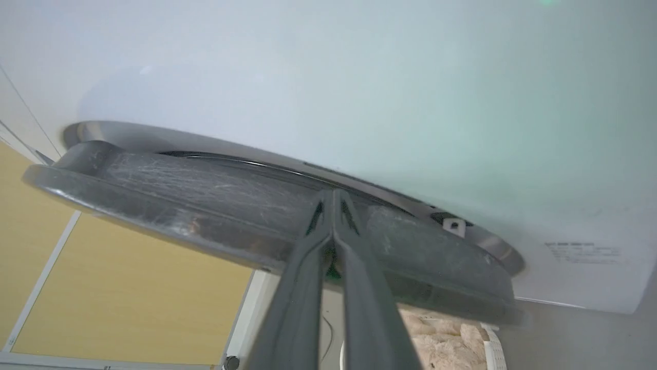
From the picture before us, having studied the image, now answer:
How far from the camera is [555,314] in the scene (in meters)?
0.453

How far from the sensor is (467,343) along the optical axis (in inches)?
16.53

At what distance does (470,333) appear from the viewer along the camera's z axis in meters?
0.422

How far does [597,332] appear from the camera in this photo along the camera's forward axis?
40.3 cm

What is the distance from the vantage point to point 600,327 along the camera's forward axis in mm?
402

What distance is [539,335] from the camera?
457 millimetres
